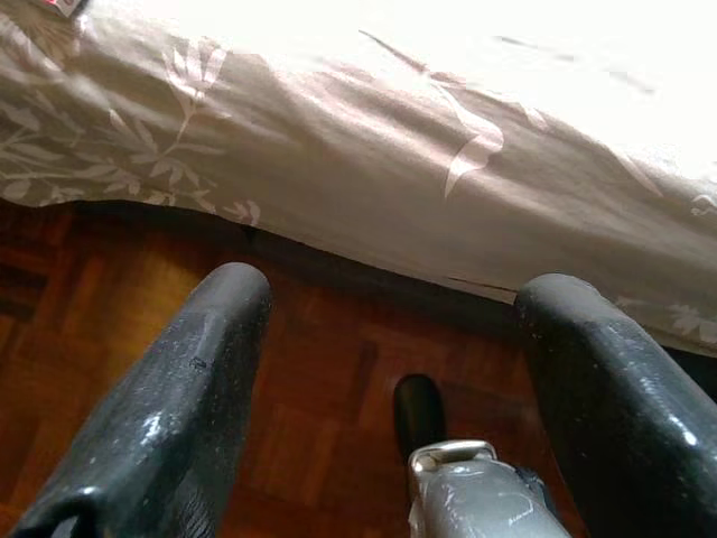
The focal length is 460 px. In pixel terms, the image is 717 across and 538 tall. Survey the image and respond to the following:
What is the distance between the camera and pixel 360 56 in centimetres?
28.3

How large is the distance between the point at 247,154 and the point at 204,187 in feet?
0.252

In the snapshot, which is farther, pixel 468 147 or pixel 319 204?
pixel 319 204

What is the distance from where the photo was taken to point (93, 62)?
0.294 m

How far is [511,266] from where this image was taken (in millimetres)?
351

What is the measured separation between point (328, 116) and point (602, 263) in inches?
8.51

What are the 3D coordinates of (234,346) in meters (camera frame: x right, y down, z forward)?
(-0.021, 0.012, 0.072)

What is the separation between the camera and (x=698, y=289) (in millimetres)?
325

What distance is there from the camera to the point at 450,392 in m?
0.681

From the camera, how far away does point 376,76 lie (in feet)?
0.927

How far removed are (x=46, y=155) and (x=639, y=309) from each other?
51.1cm

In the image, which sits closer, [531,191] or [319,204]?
[531,191]

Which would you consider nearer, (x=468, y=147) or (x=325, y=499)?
(x=468, y=147)

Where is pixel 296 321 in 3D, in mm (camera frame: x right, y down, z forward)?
(-103, 78, 695)

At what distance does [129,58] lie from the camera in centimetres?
29.1

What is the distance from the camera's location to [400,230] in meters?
0.349

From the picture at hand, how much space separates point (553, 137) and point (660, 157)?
2.57 inches

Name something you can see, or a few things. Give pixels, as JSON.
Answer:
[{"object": "wooden floor", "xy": [100, 335]}]
